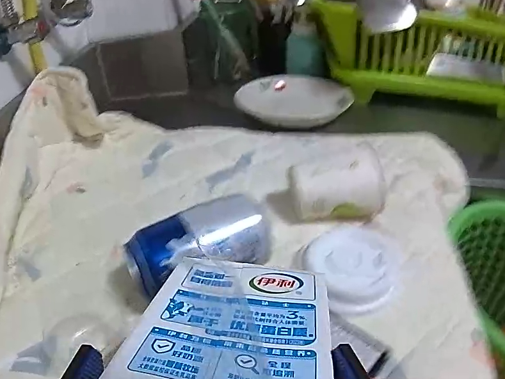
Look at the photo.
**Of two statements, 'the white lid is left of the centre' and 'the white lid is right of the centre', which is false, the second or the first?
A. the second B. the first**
B

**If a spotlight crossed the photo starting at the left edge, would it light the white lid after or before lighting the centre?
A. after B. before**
A

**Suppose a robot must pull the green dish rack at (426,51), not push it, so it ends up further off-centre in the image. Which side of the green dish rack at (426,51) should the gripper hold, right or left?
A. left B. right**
B

